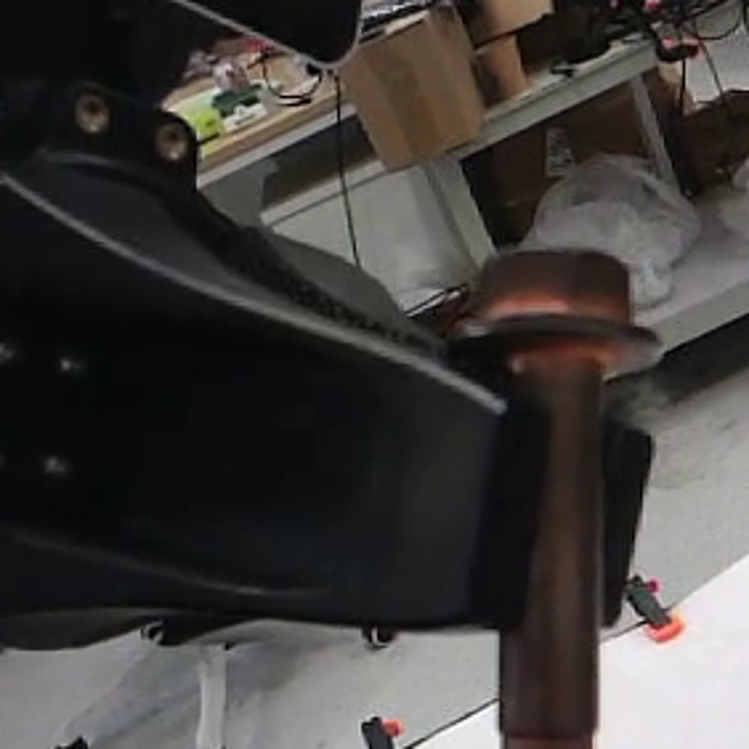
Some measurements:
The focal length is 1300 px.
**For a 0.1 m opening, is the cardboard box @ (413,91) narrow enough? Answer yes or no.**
no

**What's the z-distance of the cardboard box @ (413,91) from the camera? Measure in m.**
2.19 m

